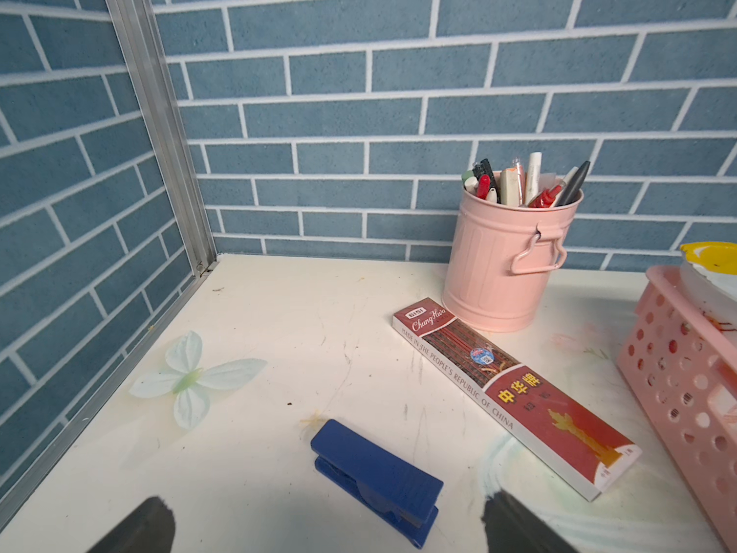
[request] Which is nearer to the fingers' tips: the blue clip located at (391, 486) or the pink pen holder located at (508, 250)?
[reply] the blue clip
